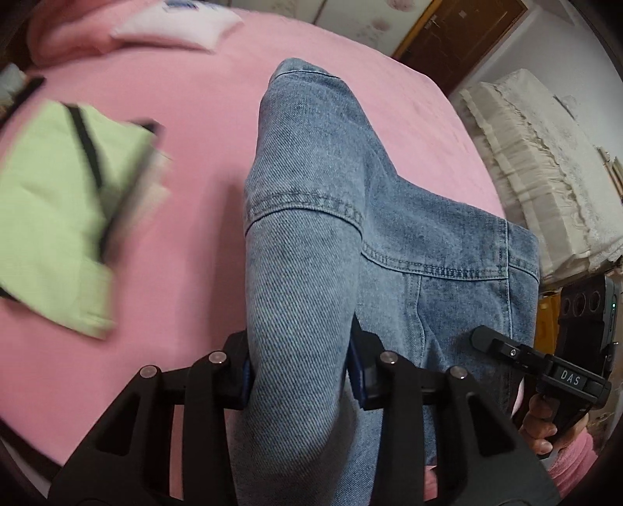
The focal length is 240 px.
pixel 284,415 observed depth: 7.3 centimeters.
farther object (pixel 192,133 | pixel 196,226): Pixel 192,133.
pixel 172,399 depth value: 6.4 centimeters.
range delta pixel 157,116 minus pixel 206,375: 28.3 centimeters.
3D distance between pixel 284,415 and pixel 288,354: 2.5 centimeters.
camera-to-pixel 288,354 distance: 8.3 centimeters.
